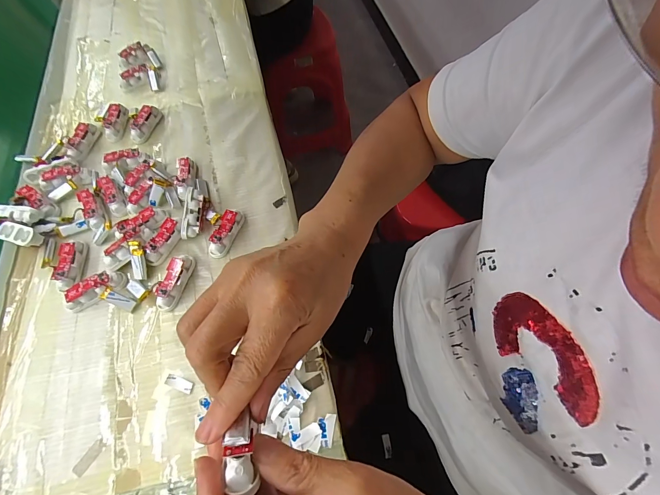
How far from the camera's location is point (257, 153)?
1.421ft

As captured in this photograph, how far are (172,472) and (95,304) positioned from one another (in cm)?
18.8

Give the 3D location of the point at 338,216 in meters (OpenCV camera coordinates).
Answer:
(0.006, -0.024, 0.247)

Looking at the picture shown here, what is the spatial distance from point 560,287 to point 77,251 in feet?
1.53

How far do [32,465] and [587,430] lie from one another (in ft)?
1.45

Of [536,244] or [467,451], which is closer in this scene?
[536,244]

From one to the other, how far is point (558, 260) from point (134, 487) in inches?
14.91

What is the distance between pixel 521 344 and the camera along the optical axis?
257 millimetres

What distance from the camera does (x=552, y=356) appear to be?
0.24 metres

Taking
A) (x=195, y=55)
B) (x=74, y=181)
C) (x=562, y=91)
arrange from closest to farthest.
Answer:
(x=562, y=91), (x=74, y=181), (x=195, y=55)

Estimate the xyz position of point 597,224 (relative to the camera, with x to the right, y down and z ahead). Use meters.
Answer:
(0.161, -0.014, 0.200)

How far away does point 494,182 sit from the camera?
278mm

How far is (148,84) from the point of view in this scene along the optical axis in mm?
496

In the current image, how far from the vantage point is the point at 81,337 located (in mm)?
328

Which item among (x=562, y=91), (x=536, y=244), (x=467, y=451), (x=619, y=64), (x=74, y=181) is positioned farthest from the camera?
(x=74, y=181)

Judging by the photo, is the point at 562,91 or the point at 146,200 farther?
the point at 146,200

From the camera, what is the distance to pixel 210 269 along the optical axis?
36.2 cm

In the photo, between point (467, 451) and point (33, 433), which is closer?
point (33, 433)

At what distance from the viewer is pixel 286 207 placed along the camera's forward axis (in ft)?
1.30

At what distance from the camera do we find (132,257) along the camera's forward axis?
343 millimetres

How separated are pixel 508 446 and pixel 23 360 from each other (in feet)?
1.60

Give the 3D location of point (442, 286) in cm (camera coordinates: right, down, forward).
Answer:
(13.4, 4.6, 39.2)

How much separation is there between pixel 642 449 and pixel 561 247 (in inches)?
4.78
